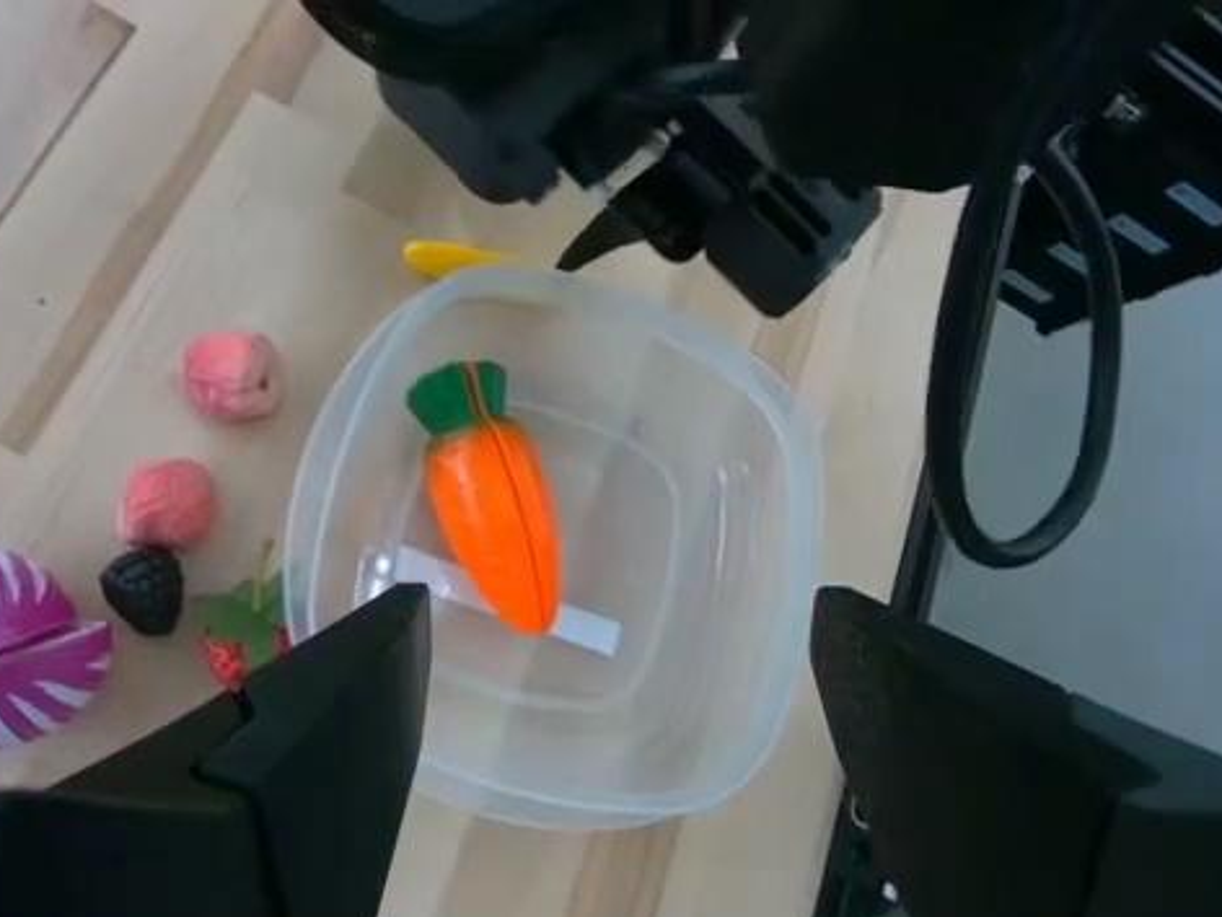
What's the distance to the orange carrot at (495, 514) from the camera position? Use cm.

Looks like 26.6 cm.

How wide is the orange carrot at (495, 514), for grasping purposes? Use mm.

Maybe 39 mm.

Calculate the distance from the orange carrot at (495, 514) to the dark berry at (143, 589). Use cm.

approx 10.8 cm

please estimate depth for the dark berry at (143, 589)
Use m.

Looks like 0.249 m.

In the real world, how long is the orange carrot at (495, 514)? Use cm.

9.1 cm or so.

